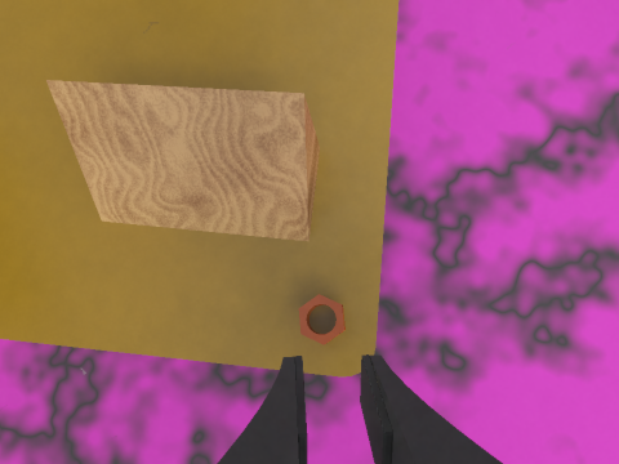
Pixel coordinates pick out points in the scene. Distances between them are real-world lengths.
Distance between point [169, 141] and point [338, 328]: 72 millimeters
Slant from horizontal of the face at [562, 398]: 0 deg
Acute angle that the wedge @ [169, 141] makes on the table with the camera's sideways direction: 7 deg
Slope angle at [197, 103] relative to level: 52 deg
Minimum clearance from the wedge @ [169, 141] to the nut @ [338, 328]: 17 millimeters
